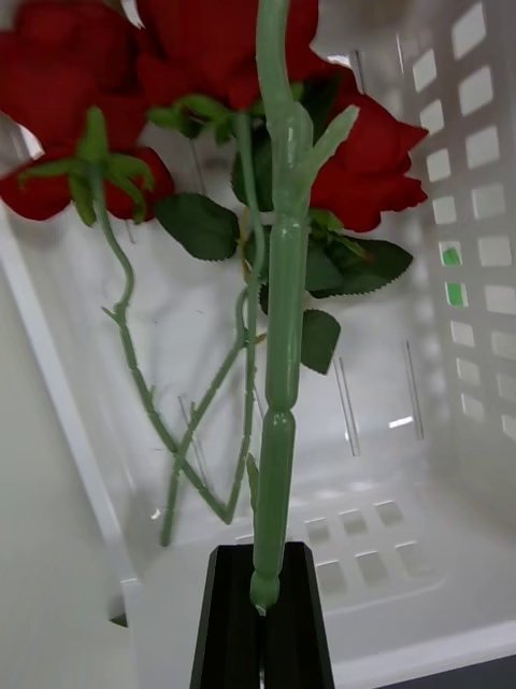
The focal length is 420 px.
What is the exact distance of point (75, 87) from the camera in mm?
181

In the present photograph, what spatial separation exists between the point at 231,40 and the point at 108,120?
0.064 metres

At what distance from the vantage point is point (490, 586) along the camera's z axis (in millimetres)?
220

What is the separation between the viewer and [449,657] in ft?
0.662

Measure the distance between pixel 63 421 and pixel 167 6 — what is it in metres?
0.215

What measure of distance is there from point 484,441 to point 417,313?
0.091m

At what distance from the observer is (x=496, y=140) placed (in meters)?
0.189

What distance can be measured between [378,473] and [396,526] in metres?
0.037

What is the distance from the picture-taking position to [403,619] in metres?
0.217

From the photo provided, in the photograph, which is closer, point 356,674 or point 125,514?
point 356,674

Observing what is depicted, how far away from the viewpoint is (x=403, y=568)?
0.245 meters

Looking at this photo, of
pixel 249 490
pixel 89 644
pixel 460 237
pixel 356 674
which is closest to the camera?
pixel 356 674

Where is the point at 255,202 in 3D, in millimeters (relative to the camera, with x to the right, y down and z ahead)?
(1, -72, 213)

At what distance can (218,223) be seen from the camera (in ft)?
0.751

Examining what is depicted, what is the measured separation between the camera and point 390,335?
0.912 ft

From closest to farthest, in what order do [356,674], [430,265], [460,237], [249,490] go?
[356,674] → [460,237] → [430,265] → [249,490]

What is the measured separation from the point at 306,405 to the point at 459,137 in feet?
0.581

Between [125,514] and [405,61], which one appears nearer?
[405,61]

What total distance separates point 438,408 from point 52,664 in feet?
1.195

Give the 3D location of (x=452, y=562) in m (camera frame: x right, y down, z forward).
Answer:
(0.114, 0.124, 0.239)

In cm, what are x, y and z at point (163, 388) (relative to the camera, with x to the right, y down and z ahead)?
(-5.9, 2.8, 27.9)

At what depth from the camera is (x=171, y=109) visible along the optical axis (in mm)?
189

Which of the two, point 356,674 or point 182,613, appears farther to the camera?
point 182,613
